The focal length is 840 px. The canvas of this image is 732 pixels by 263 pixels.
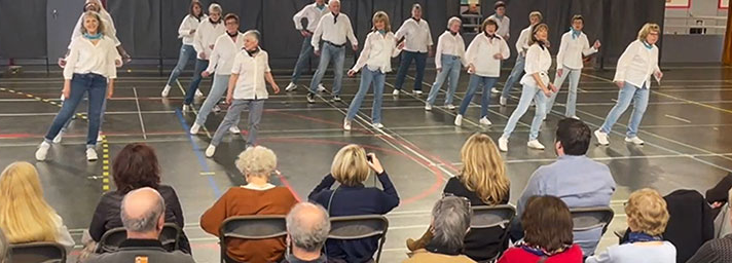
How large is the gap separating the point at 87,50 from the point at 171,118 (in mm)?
4057

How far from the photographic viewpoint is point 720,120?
1515 centimetres

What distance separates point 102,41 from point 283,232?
553 centimetres

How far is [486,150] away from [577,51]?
27.5ft

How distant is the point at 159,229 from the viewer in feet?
14.0

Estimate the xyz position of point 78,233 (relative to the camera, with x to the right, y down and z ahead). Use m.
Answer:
(-2.55, 0.91, 7.40)

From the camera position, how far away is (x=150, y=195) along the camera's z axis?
13.6 ft

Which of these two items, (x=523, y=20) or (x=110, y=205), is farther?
(x=523, y=20)

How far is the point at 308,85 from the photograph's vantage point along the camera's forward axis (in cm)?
1895

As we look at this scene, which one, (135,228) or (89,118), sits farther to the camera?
(89,118)

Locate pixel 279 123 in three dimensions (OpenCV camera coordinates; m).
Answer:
(-1.41, -0.12, 13.53)

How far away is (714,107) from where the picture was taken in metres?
16.9

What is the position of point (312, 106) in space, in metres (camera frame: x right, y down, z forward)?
(-1.00, -0.47, 15.49)

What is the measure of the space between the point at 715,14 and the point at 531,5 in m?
7.37

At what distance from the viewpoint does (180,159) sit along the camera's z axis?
1055cm

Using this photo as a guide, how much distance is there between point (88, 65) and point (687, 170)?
24.9ft

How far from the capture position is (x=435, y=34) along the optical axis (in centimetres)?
2369

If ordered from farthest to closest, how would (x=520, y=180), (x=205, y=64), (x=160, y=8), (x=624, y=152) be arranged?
(x=160, y=8) → (x=205, y=64) → (x=624, y=152) → (x=520, y=180)

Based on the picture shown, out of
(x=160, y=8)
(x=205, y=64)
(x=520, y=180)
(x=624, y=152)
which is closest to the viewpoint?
(x=520, y=180)

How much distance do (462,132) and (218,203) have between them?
26.4ft

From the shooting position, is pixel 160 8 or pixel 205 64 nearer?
pixel 205 64

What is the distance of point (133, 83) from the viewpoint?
60.4 feet

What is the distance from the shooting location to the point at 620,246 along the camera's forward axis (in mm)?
4658
